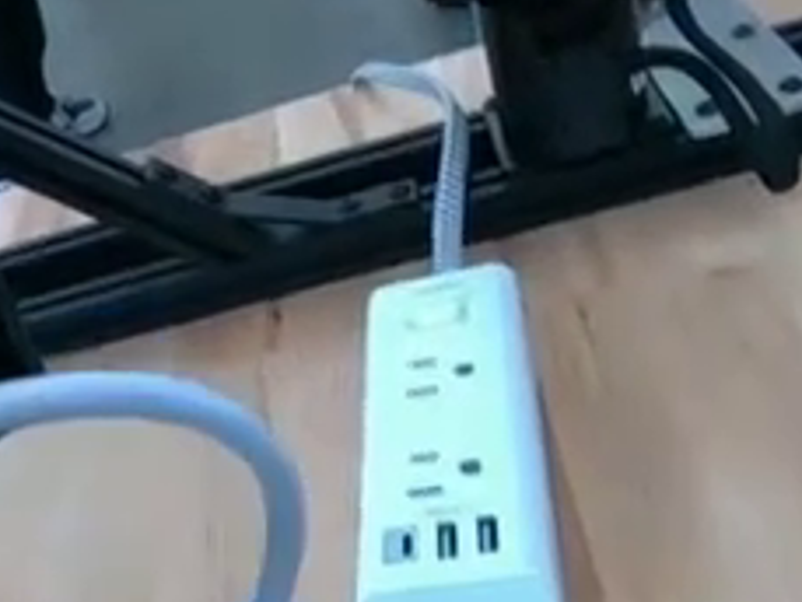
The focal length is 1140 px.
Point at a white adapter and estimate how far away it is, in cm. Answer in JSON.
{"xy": [460, 593], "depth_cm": 27.2}
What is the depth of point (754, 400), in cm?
33.7
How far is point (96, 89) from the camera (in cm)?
253.3
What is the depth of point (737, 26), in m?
0.435
